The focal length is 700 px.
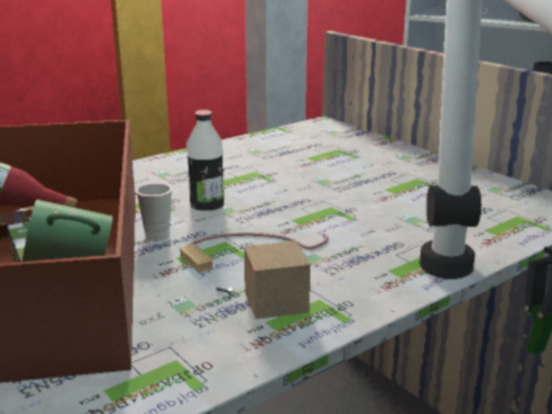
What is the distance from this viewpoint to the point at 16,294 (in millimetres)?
854

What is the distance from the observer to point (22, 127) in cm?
136.4

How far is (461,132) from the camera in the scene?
43.25 inches

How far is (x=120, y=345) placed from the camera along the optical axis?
2.978 ft

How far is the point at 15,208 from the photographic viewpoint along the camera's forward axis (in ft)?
4.626

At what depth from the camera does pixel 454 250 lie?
45.25 inches

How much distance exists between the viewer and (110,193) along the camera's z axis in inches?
57.03
